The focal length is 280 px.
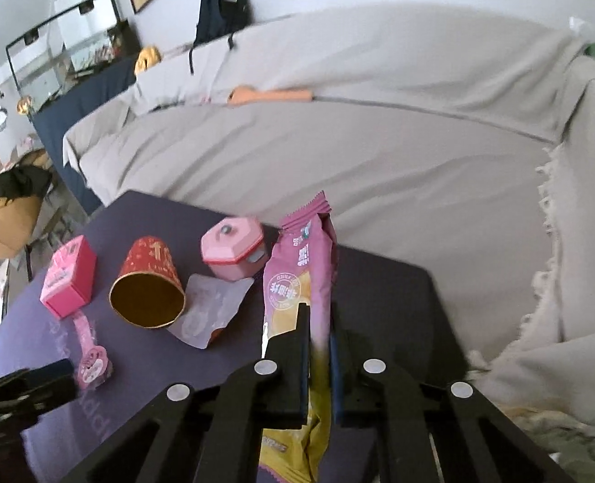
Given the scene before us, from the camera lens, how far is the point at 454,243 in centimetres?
29.2

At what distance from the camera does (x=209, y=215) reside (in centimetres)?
37.5

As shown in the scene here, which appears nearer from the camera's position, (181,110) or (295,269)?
(295,269)

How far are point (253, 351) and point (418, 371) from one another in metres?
0.133

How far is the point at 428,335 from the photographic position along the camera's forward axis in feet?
0.673

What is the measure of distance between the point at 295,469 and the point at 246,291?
17.7 centimetres

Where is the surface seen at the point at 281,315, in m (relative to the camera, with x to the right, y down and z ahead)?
(-0.008, 0.034, 0.127)

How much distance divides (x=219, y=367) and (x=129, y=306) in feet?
0.361

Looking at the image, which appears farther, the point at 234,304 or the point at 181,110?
the point at 181,110

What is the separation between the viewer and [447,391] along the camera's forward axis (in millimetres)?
63

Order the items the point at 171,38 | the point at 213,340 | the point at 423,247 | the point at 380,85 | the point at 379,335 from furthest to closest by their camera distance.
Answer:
the point at 171,38, the point at 380,85, the point at 423,247, the point at 213,340, the point at 379,335

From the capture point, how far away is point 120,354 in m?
0.230

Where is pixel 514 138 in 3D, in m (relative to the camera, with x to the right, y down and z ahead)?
(0.440, -0.214, 0.423)

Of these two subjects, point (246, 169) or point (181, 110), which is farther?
point (181, 110)

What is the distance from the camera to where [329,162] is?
0.459 metres

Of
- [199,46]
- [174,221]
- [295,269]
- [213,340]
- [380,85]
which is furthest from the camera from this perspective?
[199,46]

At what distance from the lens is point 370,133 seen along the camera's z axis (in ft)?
1.660

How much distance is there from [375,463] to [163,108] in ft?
5.467

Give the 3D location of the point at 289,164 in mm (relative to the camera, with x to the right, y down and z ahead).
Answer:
(-15, -135, 483)

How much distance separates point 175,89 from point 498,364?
1655 mm

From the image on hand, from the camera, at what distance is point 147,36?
1.454 metres

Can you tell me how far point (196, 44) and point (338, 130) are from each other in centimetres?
102.2

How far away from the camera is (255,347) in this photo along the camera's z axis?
217mm
